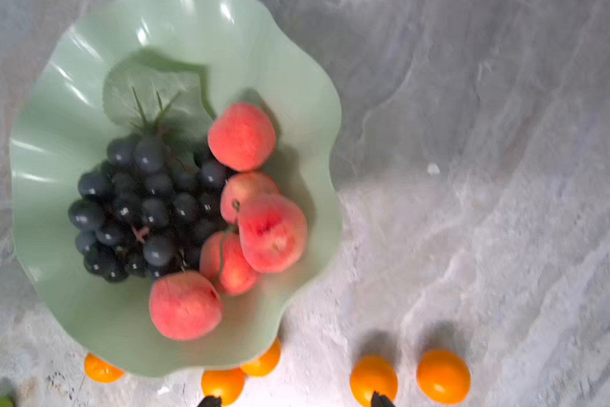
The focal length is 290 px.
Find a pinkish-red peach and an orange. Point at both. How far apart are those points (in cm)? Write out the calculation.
Pinkish-red peach: pixel (242, 133), depth ≈ 18.1 cm
Orange: pixel (444, 379), depth ≈ 18.4 cm
Gap in the image plane ≈ 19.1 cm
Depth gap = 18.4 - 18.1 = 0.3 cm
Distance = sqrt(gap in the image plane^2 + depth gap^2) = sqrt(19.1^2 + 0.3^2) = 19.1 cm
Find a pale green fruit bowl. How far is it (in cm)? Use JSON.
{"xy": [213, 28], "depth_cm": 18.4}
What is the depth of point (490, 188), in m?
0.20
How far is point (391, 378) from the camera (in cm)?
19.4
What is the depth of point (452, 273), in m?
0.21
